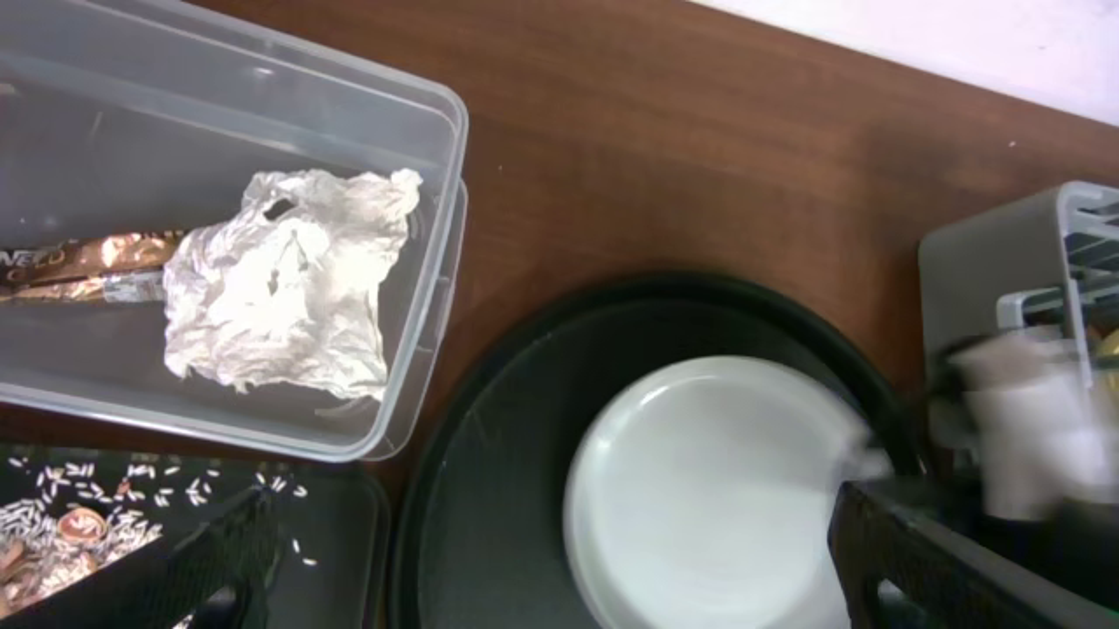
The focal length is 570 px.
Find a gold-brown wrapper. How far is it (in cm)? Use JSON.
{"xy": [95, 269], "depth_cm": 29.5}
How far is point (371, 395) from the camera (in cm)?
32.3
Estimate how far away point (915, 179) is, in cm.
47.4
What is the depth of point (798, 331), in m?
0.397
